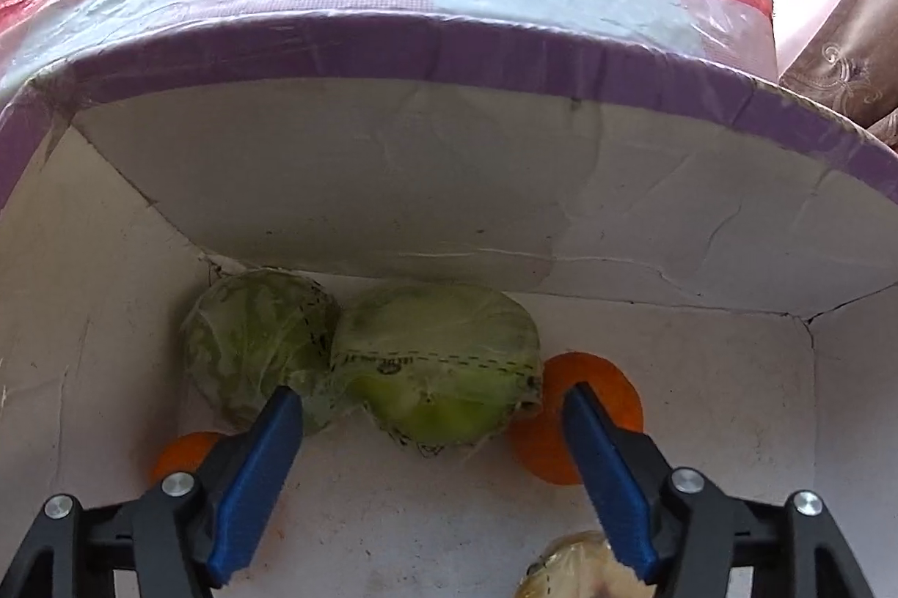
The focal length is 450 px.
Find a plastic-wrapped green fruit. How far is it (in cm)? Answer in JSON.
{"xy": [442, 360], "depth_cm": 11.9}
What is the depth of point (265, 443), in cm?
8.8
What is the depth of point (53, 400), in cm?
8.4
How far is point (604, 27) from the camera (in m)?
0.073
